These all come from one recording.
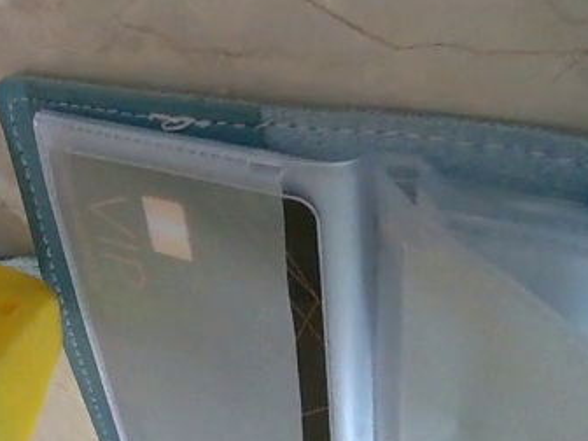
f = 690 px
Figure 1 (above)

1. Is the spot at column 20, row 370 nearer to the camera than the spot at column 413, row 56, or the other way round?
The spot at column 413, row 56
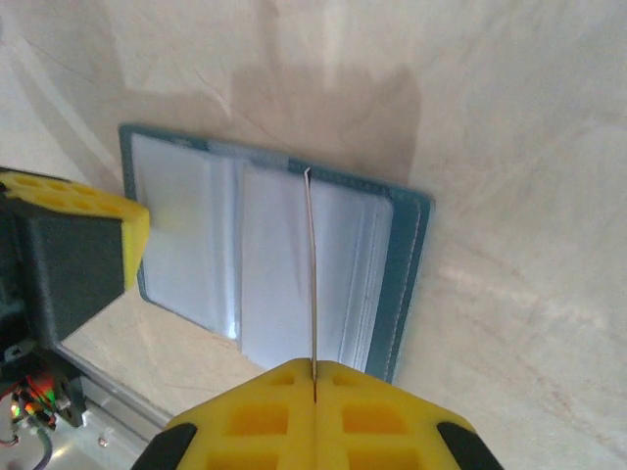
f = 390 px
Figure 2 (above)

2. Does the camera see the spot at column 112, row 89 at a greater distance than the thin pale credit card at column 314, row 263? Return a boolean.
True
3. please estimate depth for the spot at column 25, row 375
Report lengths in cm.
35.9 centimeters
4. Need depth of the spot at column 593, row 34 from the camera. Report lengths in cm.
9.7 centimeters
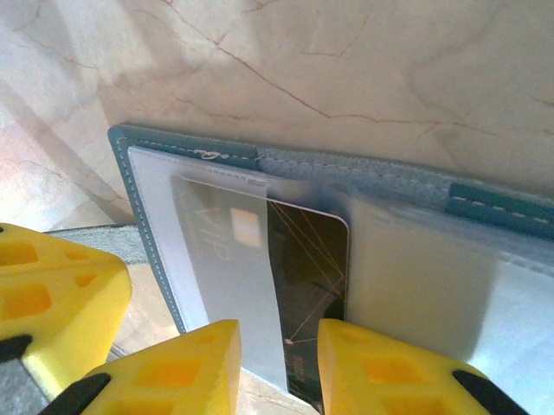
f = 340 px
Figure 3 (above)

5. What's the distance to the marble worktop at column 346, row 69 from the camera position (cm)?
6.4 centimeters
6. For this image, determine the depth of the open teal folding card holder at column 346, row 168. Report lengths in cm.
7.3 centimeters
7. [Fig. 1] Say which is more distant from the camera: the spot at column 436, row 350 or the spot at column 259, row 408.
The spot at column 259, row 408
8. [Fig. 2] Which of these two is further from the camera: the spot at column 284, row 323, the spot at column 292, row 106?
The spot at column 284, row 323
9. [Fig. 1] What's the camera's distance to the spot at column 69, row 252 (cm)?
13.0 centimeters
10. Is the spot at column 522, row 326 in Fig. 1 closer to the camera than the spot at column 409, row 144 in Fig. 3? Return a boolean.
False
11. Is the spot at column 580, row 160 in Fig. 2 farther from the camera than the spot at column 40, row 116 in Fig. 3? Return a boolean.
False
